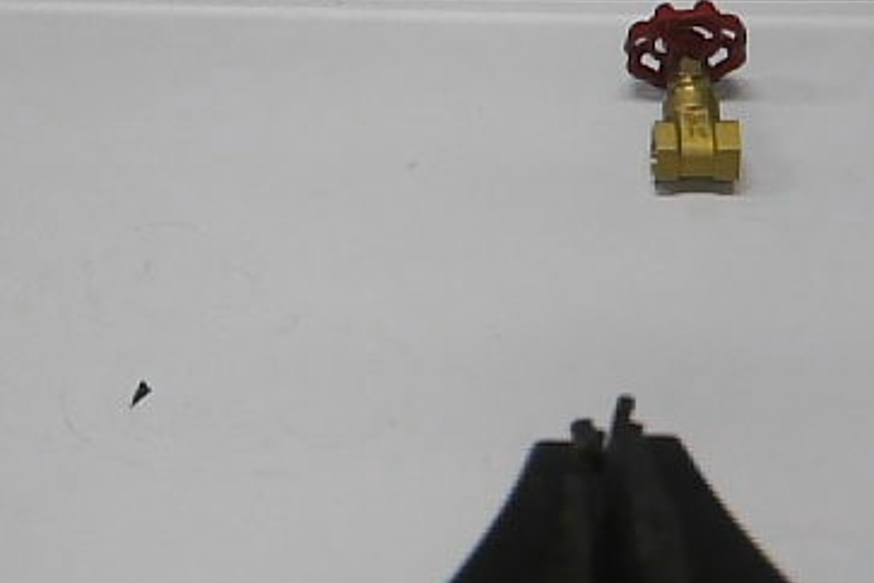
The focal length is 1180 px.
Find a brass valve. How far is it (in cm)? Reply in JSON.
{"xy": [680, 51], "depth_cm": 49.4}
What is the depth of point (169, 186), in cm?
47.0
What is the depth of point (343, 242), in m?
0.45
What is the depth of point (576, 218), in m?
0.46
